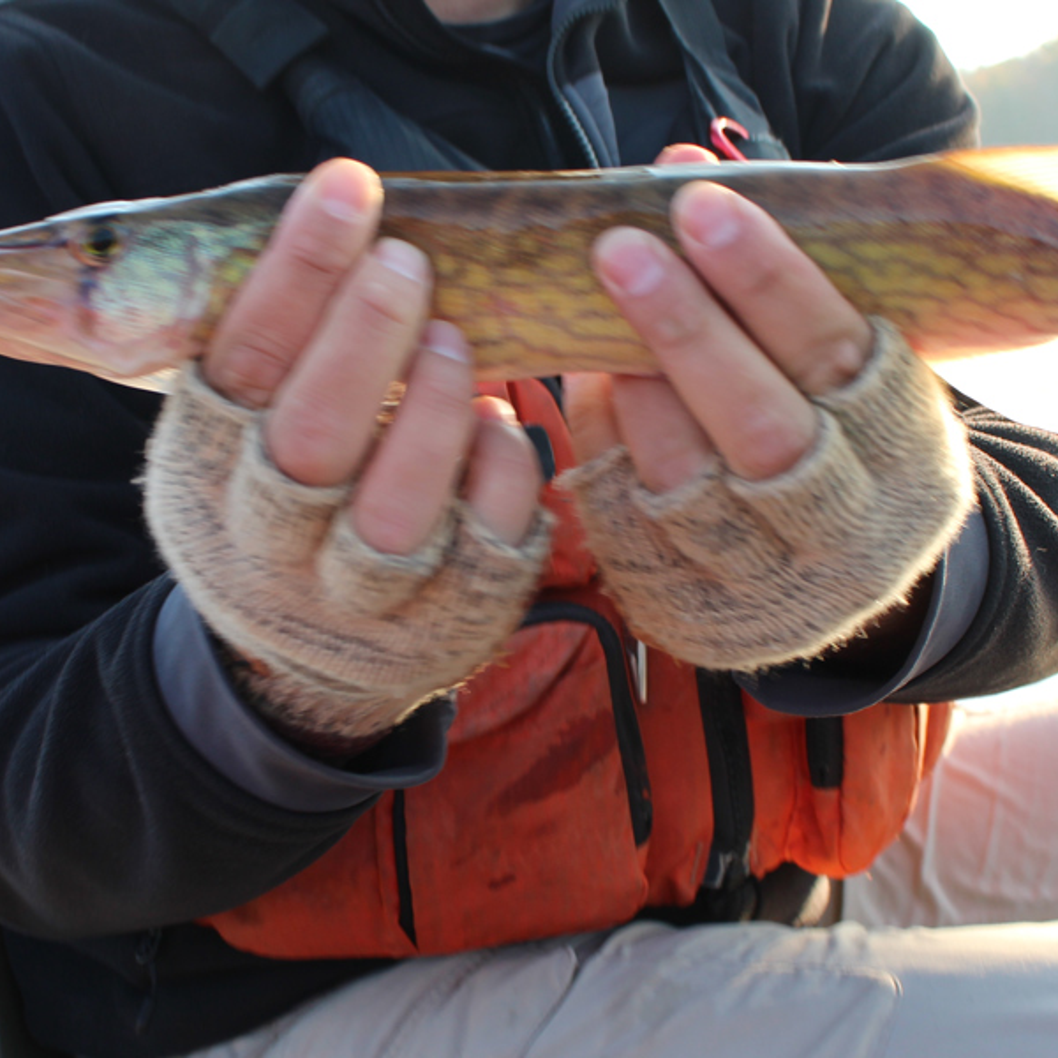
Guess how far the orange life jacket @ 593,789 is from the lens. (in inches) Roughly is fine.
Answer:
Looks like 16 inches.
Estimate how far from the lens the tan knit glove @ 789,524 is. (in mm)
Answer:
Approximately 356 millimeters.
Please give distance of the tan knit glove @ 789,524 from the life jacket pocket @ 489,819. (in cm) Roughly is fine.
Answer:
14 centimeters
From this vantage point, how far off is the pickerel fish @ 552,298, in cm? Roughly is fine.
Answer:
37 centimeters.
